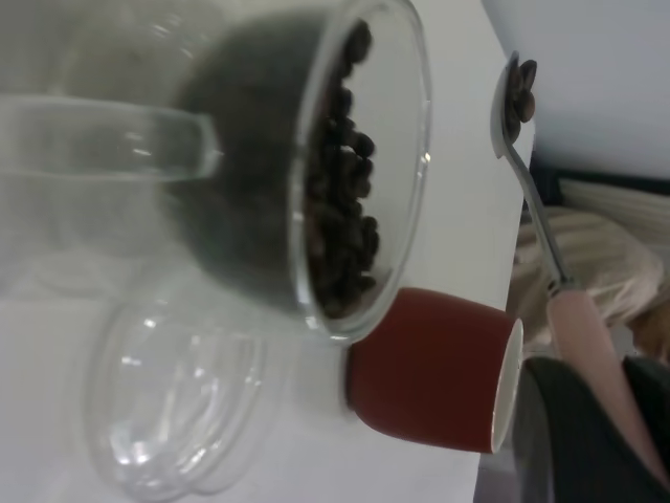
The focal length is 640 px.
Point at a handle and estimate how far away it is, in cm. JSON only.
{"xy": [52, 135], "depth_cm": 16.4}
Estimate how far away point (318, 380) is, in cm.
35.2
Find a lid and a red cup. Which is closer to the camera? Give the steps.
Lid: at (182, 390), depth: about 23.8 cm
Red cup: at (433, 376), depth: about 35.4 cm
Depths: 23.8 < 35.4
Closer to the camera: lid
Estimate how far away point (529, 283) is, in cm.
140.4
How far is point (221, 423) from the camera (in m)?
0.267
